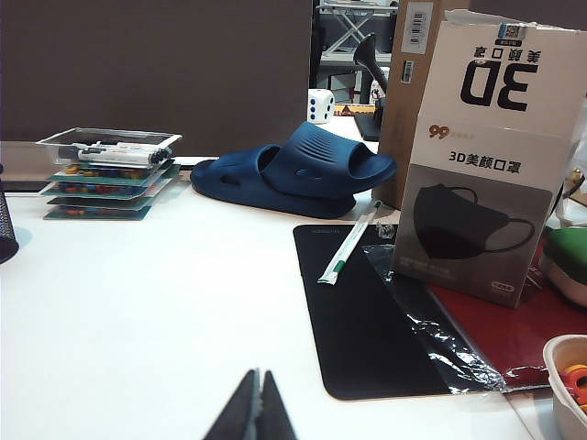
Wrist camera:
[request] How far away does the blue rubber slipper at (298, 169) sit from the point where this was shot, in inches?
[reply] Approximately 22.6 inches
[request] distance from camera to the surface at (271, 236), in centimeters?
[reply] Approximately 53.5 centimeters
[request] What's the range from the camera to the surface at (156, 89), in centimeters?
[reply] Approximately 71.0 centimeters
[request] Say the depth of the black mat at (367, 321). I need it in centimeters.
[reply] Approximately 38.1 centimeters
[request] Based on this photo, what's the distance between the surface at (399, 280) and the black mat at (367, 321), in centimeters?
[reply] Approximately 7.9 centimeters
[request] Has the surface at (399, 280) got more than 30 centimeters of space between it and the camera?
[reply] Yes
